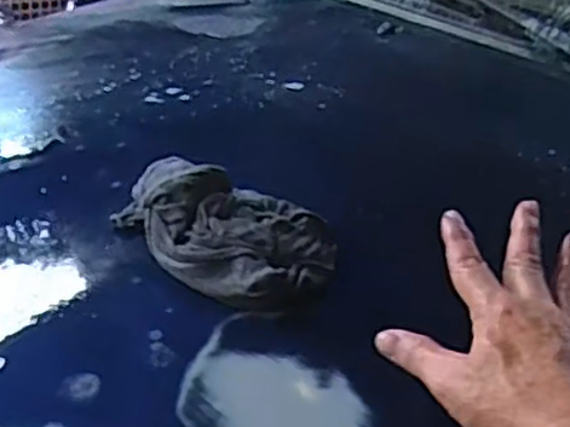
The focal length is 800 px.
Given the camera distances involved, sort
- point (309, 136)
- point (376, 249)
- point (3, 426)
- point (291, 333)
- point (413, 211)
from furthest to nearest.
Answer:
point (309, 136), point (413, 211), point (376, 249), point (291, 333), point (3, 426)

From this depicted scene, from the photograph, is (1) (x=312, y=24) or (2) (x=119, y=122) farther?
(1) (x=312, y=24)

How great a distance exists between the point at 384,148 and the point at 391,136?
1.15 inches

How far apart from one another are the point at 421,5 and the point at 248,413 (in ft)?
3.502

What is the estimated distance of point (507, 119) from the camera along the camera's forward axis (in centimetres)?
91.2

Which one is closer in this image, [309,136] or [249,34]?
[309,136]

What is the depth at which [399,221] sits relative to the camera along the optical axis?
0.710 metres

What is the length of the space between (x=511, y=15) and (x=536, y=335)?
0.968 meters

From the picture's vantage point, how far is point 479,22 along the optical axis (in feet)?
4.423

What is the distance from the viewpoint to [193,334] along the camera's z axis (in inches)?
22.34

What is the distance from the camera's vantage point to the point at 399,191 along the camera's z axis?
76.1 cm

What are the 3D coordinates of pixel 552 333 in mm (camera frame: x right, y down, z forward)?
(148, 67, 455)

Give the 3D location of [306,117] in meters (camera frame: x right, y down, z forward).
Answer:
(0.024, -0.106, 0.901)

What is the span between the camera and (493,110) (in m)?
0.935

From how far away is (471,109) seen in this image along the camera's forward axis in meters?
0.938

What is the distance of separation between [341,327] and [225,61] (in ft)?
1.842

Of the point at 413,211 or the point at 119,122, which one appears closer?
the point at 413,211

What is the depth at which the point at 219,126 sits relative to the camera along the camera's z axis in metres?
0.869

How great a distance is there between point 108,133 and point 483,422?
0.531 m

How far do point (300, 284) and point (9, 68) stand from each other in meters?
0.613

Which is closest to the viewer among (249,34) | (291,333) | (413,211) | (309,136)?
(291,333)

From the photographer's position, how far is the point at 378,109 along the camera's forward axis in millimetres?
927

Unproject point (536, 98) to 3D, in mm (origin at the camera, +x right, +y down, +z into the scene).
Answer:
(300, -137, 990)
